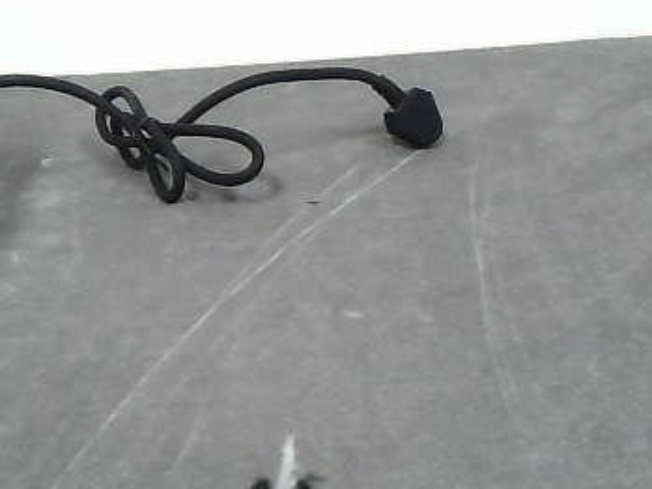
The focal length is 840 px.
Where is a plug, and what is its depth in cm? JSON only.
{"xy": [411, 124], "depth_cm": 53.5}
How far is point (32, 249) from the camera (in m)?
0.452
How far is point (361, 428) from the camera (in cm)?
31.6
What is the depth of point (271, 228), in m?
0.459
